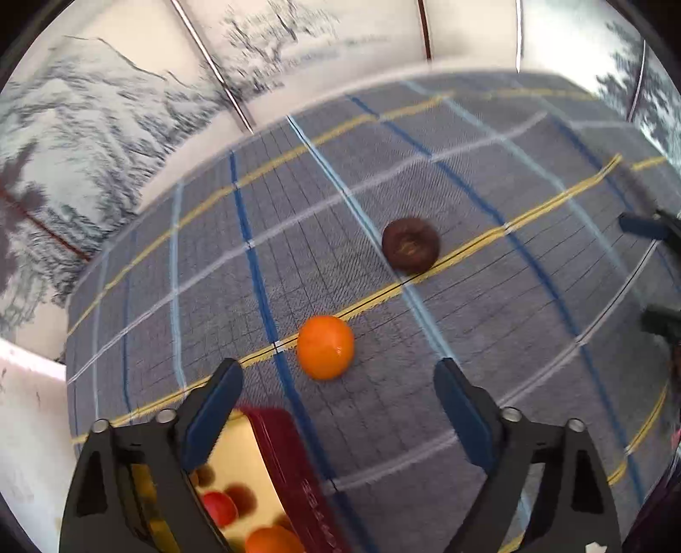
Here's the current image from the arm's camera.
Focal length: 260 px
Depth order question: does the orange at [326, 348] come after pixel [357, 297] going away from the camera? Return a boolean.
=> false
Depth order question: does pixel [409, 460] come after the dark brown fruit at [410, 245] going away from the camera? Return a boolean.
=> false
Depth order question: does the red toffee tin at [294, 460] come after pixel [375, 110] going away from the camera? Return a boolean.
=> false
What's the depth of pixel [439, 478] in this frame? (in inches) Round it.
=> Somewhere near 5 inches.
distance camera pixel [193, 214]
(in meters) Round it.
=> Maybe 0.29 meters.
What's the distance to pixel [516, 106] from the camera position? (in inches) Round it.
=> Looks like 9 inches.
